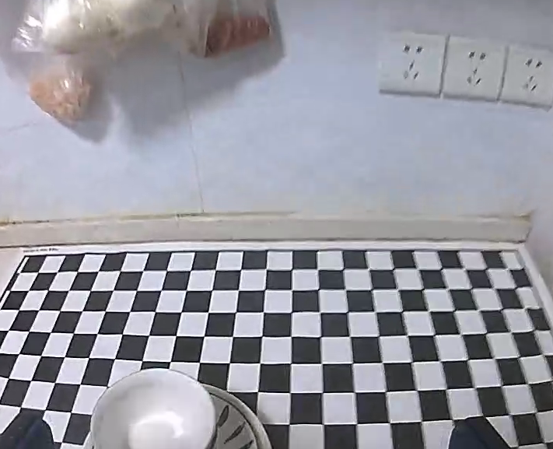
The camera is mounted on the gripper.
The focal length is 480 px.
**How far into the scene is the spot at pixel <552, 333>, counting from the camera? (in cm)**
59.7 centimetres

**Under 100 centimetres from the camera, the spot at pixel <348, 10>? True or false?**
true

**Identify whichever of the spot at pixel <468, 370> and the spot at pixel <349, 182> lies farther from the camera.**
the spot at pixel <349, 182>

